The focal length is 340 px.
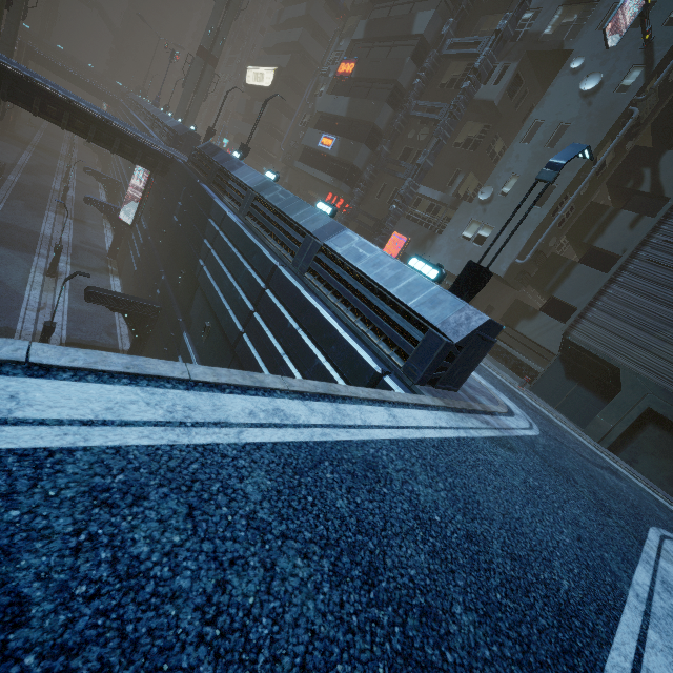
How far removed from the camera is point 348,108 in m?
26.9

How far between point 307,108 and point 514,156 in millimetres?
23840

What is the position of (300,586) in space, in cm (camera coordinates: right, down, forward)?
(-24, 164, 221)

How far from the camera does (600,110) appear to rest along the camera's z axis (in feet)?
55.1

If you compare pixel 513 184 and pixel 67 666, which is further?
pixel 513 184

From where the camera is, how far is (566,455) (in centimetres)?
902

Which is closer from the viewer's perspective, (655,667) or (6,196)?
(655,667)

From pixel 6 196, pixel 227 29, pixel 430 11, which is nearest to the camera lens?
pixel 430 11

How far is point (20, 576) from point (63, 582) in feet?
0.58

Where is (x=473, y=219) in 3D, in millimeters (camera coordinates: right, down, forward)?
(8418, -7192, 20641)

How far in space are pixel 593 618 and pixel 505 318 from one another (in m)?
18.0

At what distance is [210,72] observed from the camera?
38.6 metres

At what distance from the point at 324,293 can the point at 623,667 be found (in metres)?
9.00

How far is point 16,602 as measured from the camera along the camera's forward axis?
149 centimetres

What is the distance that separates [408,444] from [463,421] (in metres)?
2.70

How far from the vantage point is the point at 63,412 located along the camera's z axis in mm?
2381

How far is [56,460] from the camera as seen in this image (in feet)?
6.83

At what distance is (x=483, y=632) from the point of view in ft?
8.76

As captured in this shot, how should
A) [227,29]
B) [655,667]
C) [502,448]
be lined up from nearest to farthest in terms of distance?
[655,667] < [502,448] < [227,29]

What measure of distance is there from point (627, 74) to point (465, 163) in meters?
8.83

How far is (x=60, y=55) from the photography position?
77188mm

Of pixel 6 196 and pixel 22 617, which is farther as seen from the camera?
pixel 6 196

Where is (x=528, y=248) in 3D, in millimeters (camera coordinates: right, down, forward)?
(10613, -4856, 18609)
